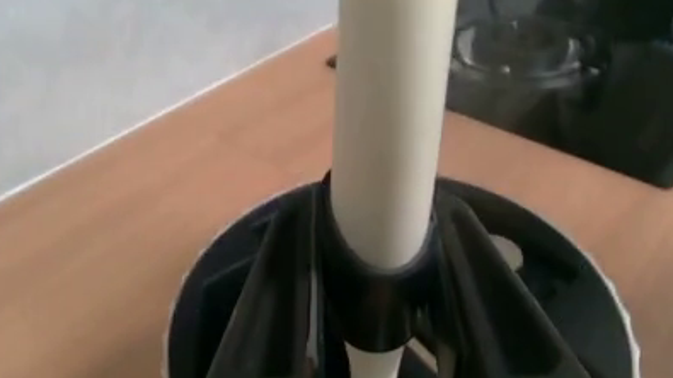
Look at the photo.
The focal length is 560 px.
Tell me how far into the scene point [273, 46] sits, measured from the camera. Roughly is fine.
31 inches, roughly.
distance from camera to point [224, 89]? Roughly is fine.
The camera is 28 inches from point [224, 89].
What's the distance to point [179, 28] from the camera position? Roughly is fine.
Roughly 25 inches from the viewpoint.
Of point [217, 317] and point [69, 160], which one is farther from the camera?
point [69, 160]
How far do you reckon point [69, 160] is from point [217, 317]? Roughly is fine.
Roughly 19 inches in a straight line.
Pick the farther one: point [86, 203] or point [229, 142].
Point [229, 142] is the farther one.
